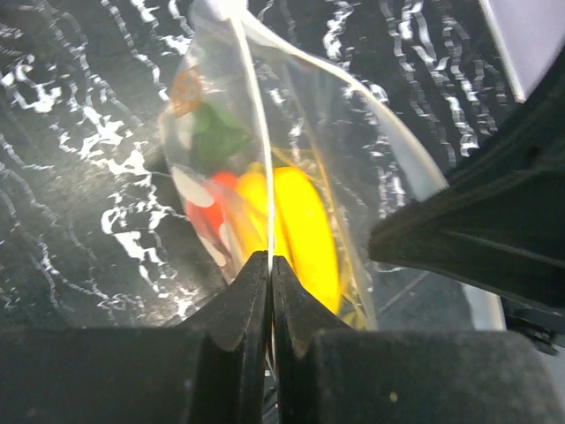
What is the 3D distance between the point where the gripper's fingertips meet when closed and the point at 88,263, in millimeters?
230

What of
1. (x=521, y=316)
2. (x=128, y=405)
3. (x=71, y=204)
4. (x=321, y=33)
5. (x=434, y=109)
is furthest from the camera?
(x=434, y=109)

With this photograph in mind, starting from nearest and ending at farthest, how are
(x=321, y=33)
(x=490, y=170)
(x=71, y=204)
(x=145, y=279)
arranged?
(x=490, y=170) → (x=71, y=204) → (x=145, y=279) → (x=321, y=33)

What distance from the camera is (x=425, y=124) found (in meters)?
0.463

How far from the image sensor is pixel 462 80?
1.607 ft

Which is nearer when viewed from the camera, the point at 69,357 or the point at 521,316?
the point at 69,357

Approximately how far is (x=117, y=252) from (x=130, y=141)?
0.096 meters

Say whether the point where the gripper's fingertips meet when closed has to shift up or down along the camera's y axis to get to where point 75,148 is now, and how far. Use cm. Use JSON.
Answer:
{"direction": "up", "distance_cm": 7.2}

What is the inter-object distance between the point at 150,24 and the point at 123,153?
4.69 inches

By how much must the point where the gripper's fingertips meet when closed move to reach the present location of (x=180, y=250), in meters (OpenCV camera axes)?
(-0.087, 0.016, 0.196)

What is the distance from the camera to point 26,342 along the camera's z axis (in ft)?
0.106

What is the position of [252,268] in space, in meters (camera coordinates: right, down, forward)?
(-0.010, 0.018, 0.123)

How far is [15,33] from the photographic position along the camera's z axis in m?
0.296

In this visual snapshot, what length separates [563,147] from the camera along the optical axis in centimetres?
11.1

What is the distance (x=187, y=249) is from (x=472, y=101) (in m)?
0.405

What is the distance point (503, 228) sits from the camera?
0.144 m

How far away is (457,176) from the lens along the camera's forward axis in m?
0.151

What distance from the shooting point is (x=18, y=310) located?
29.4cm

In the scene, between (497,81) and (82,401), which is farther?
(497,81)

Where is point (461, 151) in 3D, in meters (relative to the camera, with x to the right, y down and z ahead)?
(0.226, -0.077, 0.487)

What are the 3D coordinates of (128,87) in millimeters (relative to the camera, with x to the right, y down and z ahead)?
(-135, -109, 330)

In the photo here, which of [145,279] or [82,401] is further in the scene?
[145,279]

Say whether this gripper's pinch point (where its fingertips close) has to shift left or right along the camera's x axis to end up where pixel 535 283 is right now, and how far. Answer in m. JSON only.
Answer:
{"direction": "right", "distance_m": 0.103}

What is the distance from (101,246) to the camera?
31.9 centimetres

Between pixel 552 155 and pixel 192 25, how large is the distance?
1.058ft

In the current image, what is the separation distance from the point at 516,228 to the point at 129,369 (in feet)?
0.488

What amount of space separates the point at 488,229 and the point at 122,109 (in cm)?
29.8
